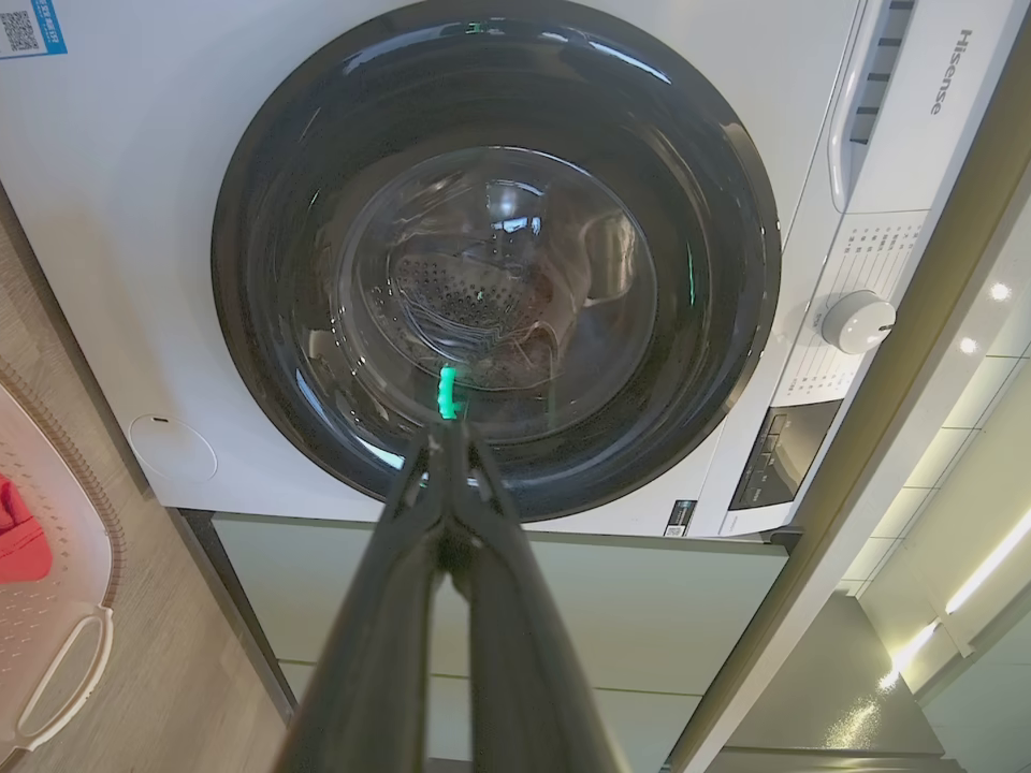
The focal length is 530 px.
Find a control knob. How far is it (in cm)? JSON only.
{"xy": [857, 320], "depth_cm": 42.1}
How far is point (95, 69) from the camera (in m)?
0.398
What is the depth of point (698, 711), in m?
0.894
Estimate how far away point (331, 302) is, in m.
0.478
